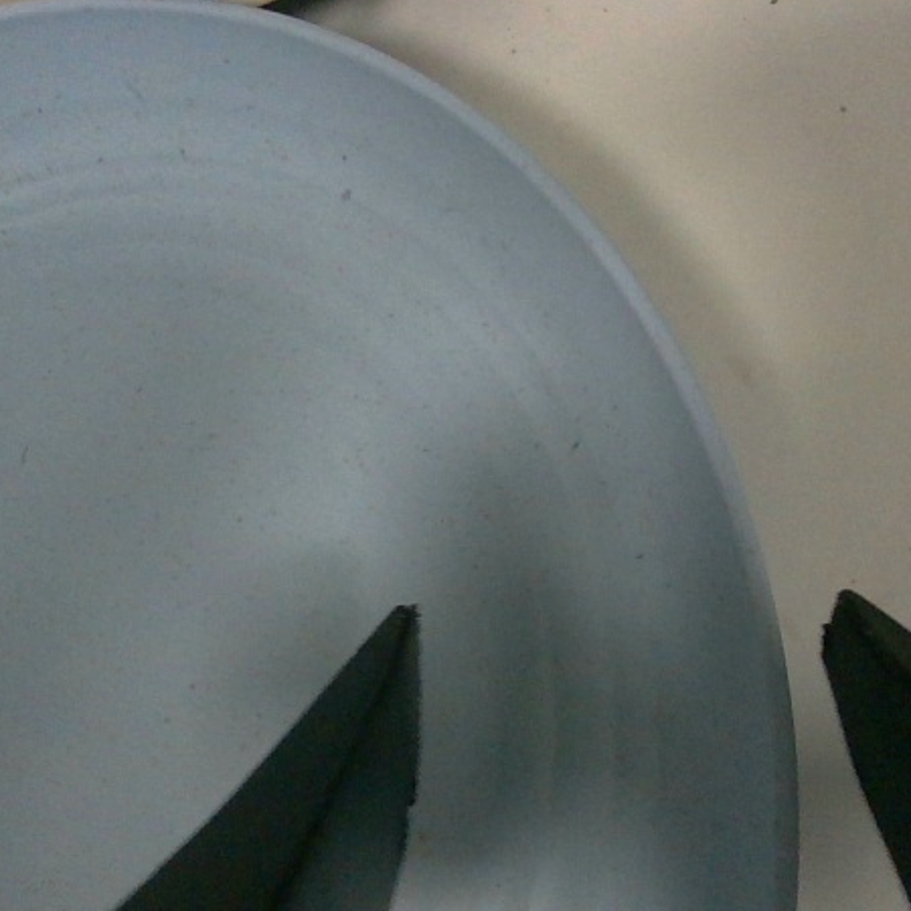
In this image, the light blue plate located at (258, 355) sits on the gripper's left.
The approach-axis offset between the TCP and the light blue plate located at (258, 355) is 4.5 cm.
